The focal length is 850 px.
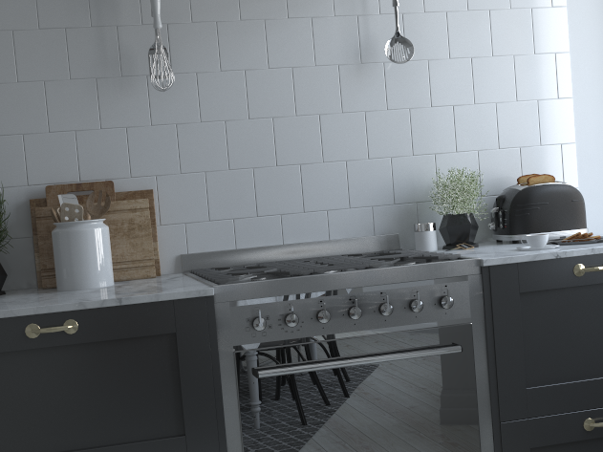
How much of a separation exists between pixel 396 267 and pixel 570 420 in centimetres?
71

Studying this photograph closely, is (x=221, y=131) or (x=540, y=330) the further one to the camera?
(x=221, y=131)

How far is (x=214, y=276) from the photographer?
2442mm

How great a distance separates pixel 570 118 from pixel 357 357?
143cm

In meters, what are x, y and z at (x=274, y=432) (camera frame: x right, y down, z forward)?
(-0.07, 0.56, 2.30)

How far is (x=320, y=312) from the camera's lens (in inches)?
91.3

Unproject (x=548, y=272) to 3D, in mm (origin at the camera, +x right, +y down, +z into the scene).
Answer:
(711, 137, 2511)

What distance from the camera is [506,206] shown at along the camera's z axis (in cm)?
297

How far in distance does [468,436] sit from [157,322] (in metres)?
0.96

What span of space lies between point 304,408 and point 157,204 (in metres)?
0.90

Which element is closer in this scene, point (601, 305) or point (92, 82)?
point (601, 305)

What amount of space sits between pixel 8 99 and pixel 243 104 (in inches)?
30.5

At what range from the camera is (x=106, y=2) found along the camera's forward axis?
9.06ft

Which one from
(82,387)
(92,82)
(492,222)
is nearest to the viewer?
(82,387)

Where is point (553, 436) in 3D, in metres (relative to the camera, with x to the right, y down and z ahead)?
(0.73, 0.62, 2.52)

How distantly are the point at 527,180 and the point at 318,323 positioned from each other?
1075 millimetres

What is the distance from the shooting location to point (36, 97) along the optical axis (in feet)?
8.87

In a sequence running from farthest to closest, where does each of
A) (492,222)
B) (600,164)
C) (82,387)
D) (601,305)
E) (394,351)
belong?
(600,164)
(492,222)
(601,305)
(394,351)
(82,387)

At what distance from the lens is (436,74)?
3079 mm

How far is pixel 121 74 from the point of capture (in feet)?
9.11

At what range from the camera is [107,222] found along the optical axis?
106 inches

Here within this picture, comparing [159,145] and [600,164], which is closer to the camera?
[159,145]

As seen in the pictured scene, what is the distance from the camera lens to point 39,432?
2.13 meters
